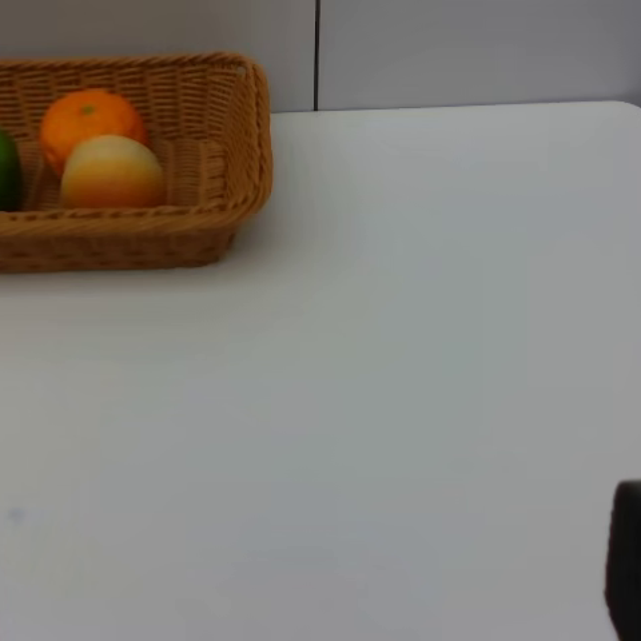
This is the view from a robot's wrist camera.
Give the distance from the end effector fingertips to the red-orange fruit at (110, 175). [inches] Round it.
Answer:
Approx. 16 in
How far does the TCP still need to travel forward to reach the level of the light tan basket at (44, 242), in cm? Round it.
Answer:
Approx. 39 cm
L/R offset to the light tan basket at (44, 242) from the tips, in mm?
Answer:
Left 145 mm
